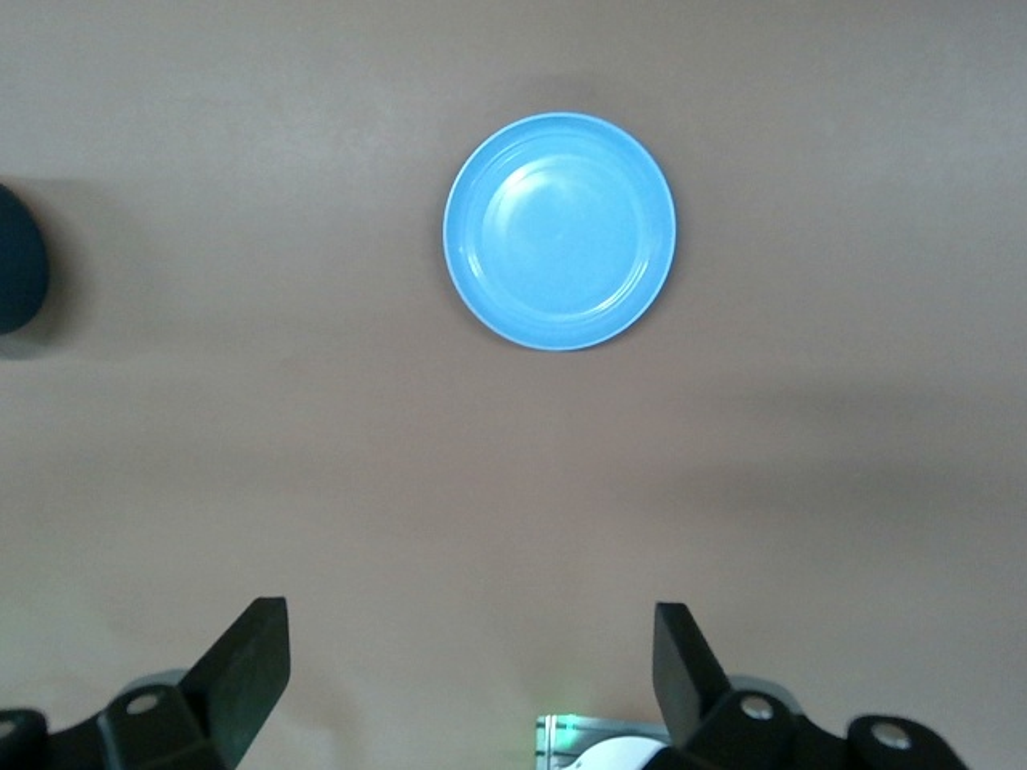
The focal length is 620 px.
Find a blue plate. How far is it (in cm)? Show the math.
Position in the image: (557, 228)
Endpoints: (559, 113), (559, 348)
Size in pixels = 348 - 113 = 235 px
Actual size ~ 19.8 cm
Depth = focal length * actual size / size in pixels = 620 * 19.8 / 235 = 52.2 cm
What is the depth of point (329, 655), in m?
0.69
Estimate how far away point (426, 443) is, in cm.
61.5
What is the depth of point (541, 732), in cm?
67.8
